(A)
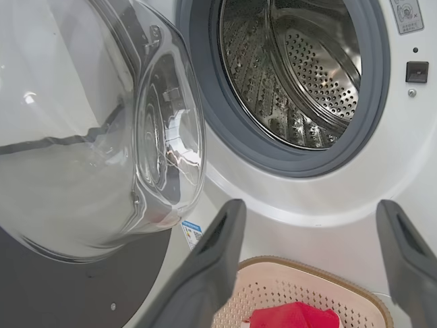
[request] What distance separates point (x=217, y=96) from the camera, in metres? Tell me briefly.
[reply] Point (x=217, y=96) lies at roughly 0.558 m from the camera.
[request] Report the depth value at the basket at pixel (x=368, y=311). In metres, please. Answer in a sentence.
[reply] The camera is separated from the basket at pixel (x=368, y=311) by 0.447 m.
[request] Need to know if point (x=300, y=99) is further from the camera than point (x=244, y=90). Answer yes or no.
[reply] yes
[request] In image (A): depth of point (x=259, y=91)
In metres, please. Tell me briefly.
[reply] The distance from the camera to point (x=259, y=91) is 0.662 m.
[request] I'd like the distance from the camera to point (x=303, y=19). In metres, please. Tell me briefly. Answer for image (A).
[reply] Point (x=303, y=19) appears at a camera distance of 0.674 m.
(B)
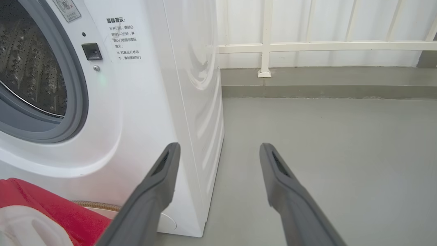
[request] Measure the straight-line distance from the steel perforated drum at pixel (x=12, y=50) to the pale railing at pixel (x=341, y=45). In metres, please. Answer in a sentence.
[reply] Taking depth into account, the steel perforated drum at pixel (x=12, y=50) and the pale railing at pixel (x=341, y=45) are 1.208 m apart.
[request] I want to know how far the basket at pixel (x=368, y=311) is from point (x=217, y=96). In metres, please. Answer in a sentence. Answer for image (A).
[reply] A string stretched from the basket at pixel (x=368, y=311) to point (x=217, y=96) would measure 0.406 m.
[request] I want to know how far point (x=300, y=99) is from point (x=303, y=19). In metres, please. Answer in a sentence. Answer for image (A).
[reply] In the real scene, point (x=300, y=99) and point (x=303, y=19) are separated by 0.175 m, point to point.
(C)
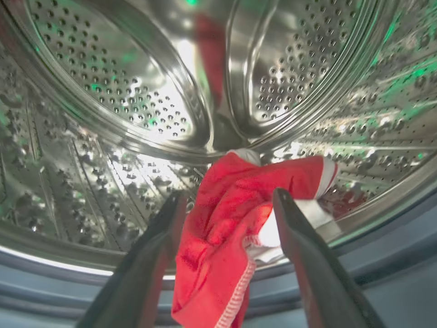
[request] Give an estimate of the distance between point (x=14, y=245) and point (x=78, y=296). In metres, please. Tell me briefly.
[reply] The distance from point (x=14, y=245) to point (x=78, y=296) is 0.064 m.
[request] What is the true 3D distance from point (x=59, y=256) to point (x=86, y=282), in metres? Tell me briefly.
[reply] Between point (x=59, y=256) and point (x=86, y=282), the distance is 0.030 m.
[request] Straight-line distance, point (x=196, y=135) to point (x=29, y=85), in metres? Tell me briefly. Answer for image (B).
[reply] The estimated distance from point (x=29, y=85) to point (x=196, y=135) is 0.440 m.
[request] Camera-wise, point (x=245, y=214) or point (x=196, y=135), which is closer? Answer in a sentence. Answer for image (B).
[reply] In the depth comparison of point (x=245, y=214) and point (x=196, y=135), the closer one is point (x=196, y=135).
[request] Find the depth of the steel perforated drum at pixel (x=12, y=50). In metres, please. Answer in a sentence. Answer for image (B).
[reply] Seen from the camera, the steel perforated drum at pixel (x=12, y=50) lies at a depth of 0.437 m.
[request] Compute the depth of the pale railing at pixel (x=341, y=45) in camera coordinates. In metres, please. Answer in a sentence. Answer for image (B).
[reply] The distance from the camera to the pale railing at pixel (x=341, y=45) is 0.950 m.
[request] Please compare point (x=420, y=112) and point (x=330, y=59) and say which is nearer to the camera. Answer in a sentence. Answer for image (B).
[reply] Looking at point (x=420, y=112) and point (x=330, y=59), what sits nearer the lens is point (x=420, y=112).
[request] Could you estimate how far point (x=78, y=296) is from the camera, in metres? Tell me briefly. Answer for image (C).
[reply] Measured from the camera, point (x=78, y=296) is 0.174 m away.
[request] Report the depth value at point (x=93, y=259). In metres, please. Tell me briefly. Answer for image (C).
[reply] Point (x=93, y=259) sits 0.187 m from the camera.
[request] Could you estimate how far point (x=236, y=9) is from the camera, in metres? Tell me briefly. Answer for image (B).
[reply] From the lens, point (x=236, y=9) is about 0.958 m away.
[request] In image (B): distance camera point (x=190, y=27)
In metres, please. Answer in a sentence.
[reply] From where the picture was taken, point (x=190, y=27) is about 0.330 m away.
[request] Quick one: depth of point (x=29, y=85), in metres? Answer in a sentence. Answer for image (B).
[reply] From where the picture was taken, point (x=29, y=85) is about 0.457 m away.
